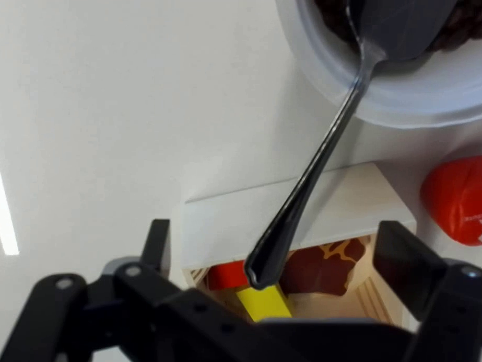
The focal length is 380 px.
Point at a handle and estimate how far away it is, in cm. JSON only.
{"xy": [265, 260], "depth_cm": 18.3}
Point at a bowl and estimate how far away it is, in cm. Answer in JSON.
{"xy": [446, 89], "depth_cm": 19.0}
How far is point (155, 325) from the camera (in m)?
0.096
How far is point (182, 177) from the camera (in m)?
0.266
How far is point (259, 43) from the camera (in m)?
0.215
